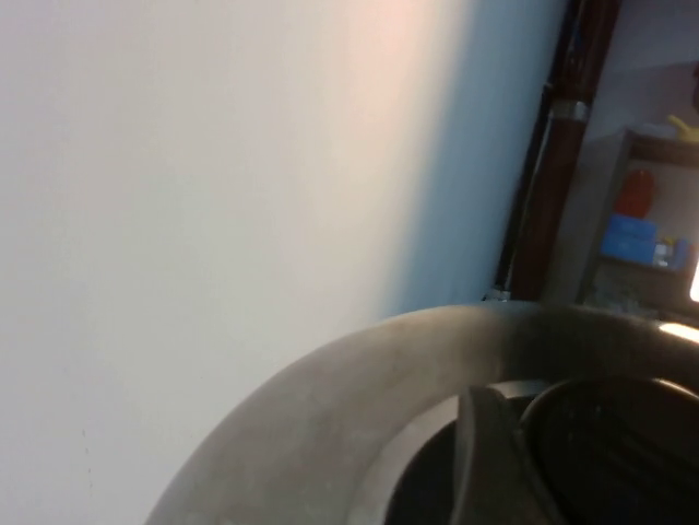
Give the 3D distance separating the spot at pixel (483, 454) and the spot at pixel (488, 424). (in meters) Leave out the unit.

0.009

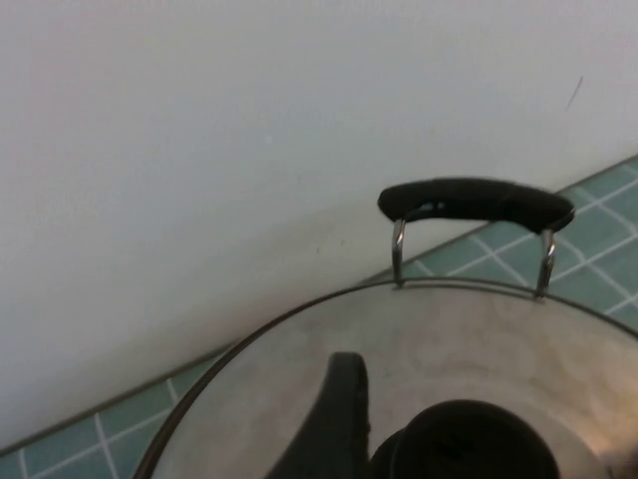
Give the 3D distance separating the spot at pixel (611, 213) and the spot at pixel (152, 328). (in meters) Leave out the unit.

0.371

